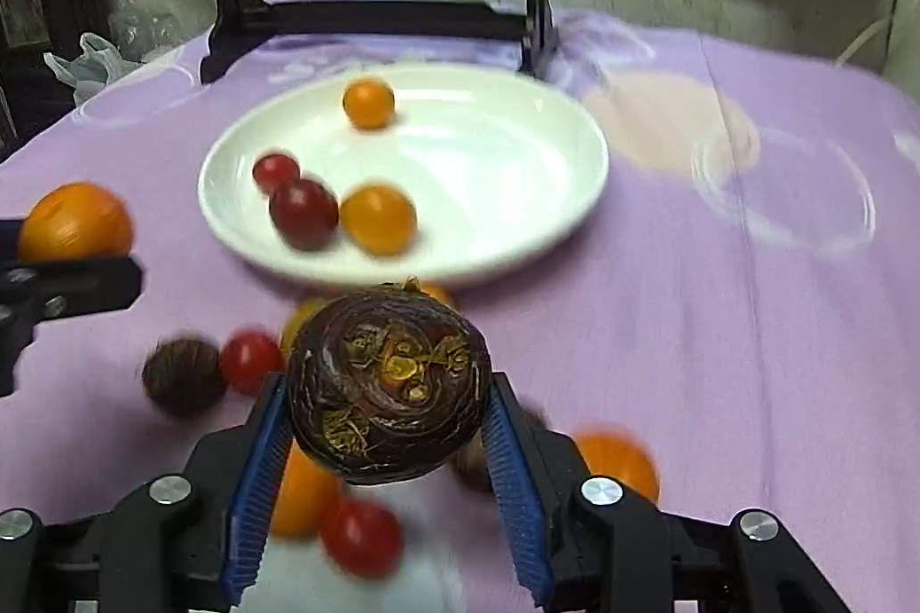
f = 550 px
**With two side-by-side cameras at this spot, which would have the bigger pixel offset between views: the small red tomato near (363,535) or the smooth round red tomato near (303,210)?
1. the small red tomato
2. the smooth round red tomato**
1

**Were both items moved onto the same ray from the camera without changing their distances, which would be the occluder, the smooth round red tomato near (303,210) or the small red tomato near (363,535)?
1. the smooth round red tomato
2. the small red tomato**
2

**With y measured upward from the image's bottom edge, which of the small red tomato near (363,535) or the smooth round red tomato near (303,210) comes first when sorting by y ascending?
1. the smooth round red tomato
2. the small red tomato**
2

